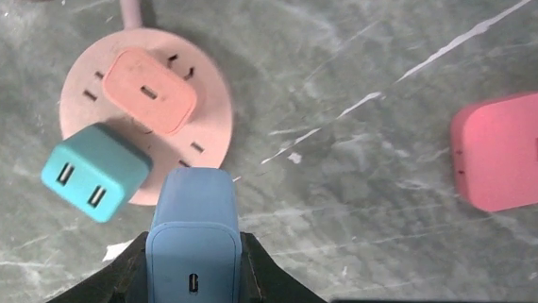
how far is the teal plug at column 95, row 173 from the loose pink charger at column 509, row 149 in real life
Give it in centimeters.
roughly 22.9 cm
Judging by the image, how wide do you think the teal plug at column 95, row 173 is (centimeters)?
4.1 cm, roughly.
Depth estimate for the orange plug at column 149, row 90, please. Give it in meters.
0.187 m.
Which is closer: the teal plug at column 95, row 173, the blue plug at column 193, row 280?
The blue plug is the nearer one.
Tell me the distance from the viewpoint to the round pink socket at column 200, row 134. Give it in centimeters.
Somewhere near 23.2 cm.
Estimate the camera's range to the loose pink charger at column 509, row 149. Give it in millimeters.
I'd say 233 mm.
